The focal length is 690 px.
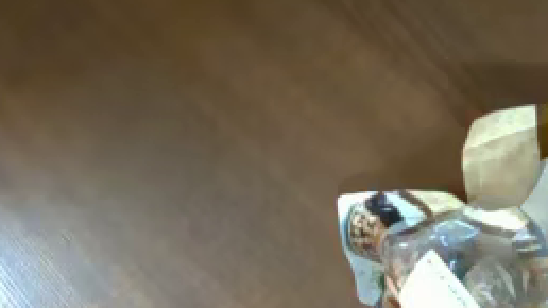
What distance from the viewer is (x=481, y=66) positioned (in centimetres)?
41.1

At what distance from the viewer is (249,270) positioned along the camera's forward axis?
1.358 feet

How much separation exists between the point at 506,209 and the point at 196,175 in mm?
190

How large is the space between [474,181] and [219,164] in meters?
0.155

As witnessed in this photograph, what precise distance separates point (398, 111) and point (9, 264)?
0.865ft

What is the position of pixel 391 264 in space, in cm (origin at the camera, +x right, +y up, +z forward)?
(6.2, -5.8, 35.7)

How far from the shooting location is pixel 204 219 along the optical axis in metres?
0.427

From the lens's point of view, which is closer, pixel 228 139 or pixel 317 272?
pixel 317 272

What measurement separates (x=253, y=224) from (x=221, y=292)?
45 mm

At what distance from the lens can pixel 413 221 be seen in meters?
0.384

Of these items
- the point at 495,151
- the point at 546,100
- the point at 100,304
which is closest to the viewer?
the point at 495,151

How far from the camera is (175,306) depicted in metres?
0.419

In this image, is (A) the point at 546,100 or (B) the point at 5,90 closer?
(A) the point at 546,100

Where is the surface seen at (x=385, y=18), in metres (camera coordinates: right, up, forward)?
(0.070, 0.085, 0.431)

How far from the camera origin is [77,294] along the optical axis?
434mm

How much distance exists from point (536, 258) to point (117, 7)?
30.9 centimetres

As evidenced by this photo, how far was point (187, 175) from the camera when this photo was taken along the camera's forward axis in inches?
17.13

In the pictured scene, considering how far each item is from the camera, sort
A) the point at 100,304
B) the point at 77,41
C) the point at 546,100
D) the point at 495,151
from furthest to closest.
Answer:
1. the point at 77,41
2. the point at 100,304
3. the point at 546,100
4. the point at 495,151

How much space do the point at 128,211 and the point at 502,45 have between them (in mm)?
252

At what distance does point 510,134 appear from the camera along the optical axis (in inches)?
14.57

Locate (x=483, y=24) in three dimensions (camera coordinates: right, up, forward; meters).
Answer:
(0.128, 0.079, 0.417)

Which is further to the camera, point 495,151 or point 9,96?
point 9,96

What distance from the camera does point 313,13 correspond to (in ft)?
1.446
